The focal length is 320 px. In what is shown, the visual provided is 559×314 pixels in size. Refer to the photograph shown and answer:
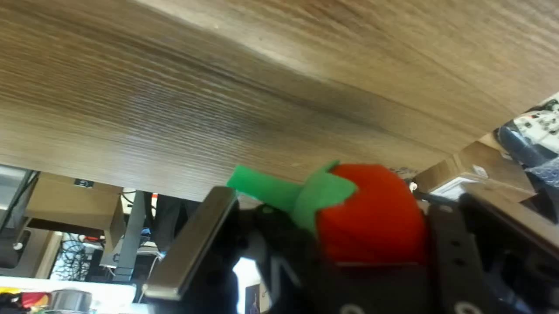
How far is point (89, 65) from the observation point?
153mm

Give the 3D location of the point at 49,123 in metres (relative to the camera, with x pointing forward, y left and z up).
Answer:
(0.186, 0.133, 0.020)

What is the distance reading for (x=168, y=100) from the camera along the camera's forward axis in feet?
0.566

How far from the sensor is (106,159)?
216 millimetres

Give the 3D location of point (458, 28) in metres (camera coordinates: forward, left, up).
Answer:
(0.139, -0.077, 0.056)

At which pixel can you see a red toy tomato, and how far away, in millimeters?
[371, 213], 117 millimeters

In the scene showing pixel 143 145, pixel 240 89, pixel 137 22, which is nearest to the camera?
pixel 137 22

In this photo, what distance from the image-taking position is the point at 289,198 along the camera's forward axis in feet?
0.435

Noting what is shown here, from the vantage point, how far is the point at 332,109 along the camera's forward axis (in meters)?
0.179

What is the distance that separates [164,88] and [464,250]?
0.148m

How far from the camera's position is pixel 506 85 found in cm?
16.7

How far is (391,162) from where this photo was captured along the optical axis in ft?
0.733

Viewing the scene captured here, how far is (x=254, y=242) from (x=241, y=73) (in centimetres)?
8.2

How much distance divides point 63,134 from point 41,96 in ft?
0.108

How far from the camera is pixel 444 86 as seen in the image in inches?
6.56

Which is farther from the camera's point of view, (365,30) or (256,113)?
(256,113)

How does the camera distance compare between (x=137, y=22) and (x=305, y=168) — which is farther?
(x=305, y=168)

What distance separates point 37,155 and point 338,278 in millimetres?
220
